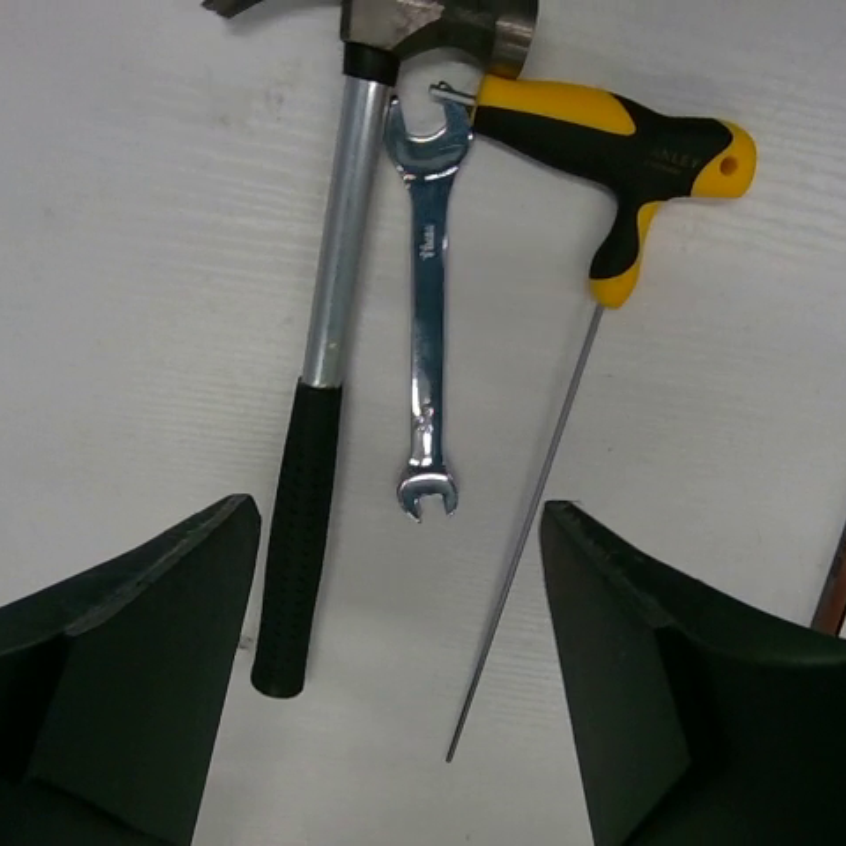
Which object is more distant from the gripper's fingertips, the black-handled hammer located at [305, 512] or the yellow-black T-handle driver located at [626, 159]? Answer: yellow-black T-handle driver
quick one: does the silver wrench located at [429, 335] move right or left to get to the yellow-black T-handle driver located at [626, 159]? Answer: right
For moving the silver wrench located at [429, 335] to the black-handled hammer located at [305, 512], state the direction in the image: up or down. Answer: down
